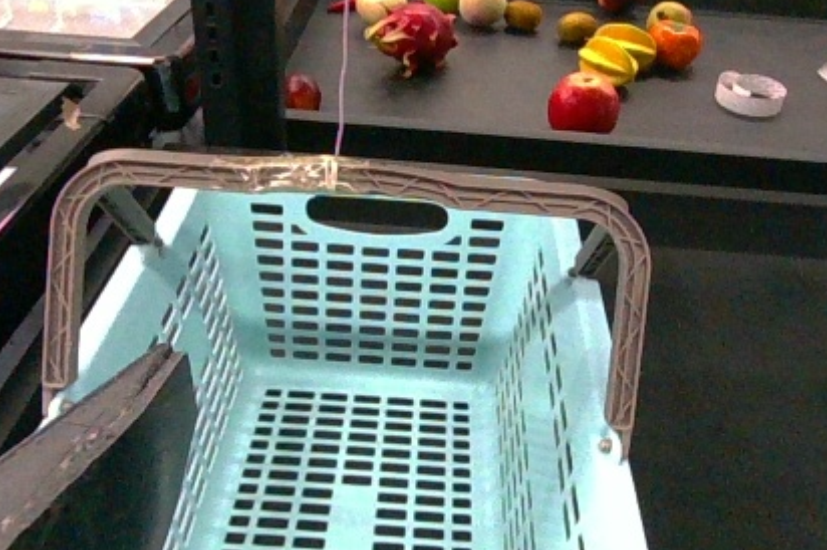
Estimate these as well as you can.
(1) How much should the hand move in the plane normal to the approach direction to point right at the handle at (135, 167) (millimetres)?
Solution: left by 151 mm, down by 97 mm
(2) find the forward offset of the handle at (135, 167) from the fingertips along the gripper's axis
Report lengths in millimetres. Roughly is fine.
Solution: roughly 263 mm
